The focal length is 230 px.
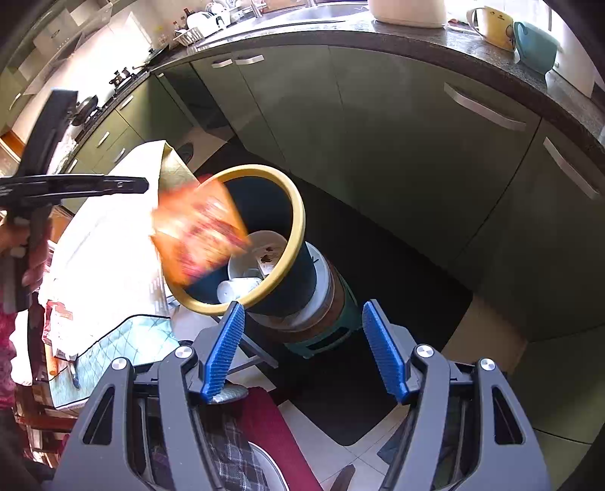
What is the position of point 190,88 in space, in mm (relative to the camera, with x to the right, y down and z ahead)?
(-624, -907, 973)

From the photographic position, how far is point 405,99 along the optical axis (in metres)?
0.330

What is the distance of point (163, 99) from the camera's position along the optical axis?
1312mm

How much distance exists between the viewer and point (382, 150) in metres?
0.510

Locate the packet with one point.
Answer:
[196, 230]

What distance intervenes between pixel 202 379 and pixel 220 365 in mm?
14

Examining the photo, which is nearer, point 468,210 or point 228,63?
point 468,210

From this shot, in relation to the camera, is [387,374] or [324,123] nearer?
[387,374]

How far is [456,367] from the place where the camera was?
66 millimetres

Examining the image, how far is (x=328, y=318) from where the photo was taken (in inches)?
20.36

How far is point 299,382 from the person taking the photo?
769 millimetres

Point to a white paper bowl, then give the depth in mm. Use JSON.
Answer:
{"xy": [265, 249], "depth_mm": 421}

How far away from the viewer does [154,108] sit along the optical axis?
1.310 meters

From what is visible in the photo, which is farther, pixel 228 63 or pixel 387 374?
pixel 228 63

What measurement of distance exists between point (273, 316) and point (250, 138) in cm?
95.1

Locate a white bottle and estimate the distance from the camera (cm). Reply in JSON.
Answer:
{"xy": [238, 288], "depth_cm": 32.6}

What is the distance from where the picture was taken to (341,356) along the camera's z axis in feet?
2.545

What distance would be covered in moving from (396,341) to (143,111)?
204.3 centimetres

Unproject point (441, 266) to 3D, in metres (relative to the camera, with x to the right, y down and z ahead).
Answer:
(0.501, 0.062, 0.727)

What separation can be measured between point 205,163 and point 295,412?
1.586m
